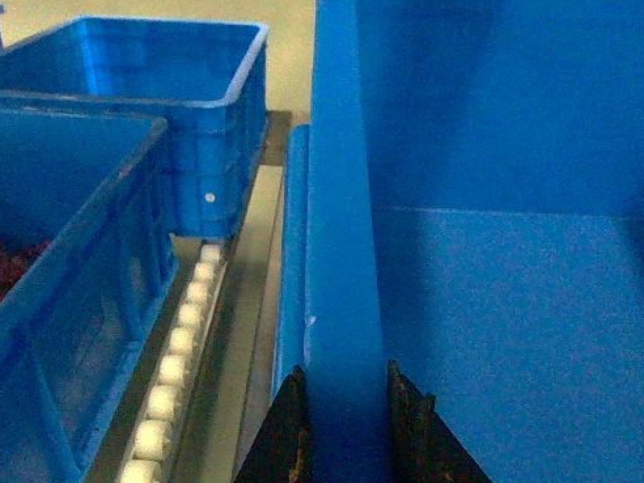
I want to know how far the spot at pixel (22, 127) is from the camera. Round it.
Approximately 0.50 m
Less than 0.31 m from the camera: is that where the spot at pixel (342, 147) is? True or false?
True
